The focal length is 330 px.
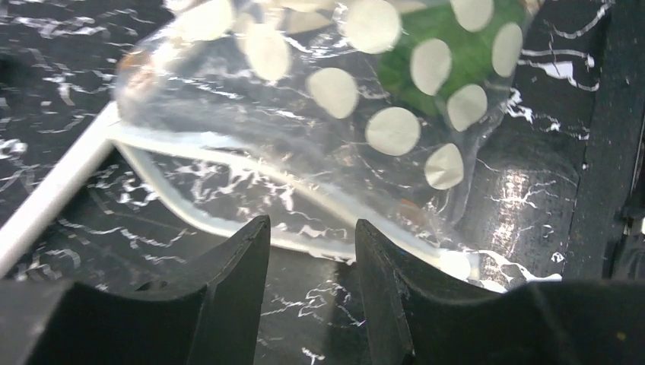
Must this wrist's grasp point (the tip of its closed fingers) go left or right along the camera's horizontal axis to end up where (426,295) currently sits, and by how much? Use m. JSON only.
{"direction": "right", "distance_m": 0.024}

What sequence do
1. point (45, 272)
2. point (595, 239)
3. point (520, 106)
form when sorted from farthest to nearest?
1. point (45, 272)
2. point (520, 106)
3. point (595, 239)

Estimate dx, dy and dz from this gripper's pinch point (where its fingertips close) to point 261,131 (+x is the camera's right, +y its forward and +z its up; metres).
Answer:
(-0.030, 0.043, 0.050)

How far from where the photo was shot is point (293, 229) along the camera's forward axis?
0.833 feet

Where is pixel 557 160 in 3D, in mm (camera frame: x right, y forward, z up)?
(163, 220, 17)

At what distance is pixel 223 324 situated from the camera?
0.075 m

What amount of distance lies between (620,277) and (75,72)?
0.520 metres

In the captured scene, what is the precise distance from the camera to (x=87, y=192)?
12.30 inches

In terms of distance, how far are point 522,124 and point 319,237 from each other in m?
0.167

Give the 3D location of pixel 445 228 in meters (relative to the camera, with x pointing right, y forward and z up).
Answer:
(0.086, 0.219, -0.029)

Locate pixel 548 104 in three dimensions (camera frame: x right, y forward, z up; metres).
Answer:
(0.165, 0.232, 0.058)

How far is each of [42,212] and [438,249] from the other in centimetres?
33.6

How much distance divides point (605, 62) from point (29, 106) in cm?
55.2

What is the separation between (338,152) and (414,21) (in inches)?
3.19

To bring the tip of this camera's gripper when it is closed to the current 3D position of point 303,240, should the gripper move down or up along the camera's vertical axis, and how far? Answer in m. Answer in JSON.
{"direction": "down", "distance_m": 0.024}

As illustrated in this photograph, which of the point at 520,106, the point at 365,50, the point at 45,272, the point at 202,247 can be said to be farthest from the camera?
the point at 45,272

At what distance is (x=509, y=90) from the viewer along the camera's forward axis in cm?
22.2

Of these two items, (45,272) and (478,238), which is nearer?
(478,238)

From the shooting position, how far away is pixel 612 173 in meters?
0.213

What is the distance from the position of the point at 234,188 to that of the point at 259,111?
3.96 inches

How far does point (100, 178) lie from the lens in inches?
12.33

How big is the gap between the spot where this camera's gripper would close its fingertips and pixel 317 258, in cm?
9.8

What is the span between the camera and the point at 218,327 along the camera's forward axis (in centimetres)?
7.2

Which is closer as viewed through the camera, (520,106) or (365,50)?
(365,50)

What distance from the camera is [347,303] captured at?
0.745ft

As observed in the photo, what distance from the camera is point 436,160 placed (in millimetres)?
203
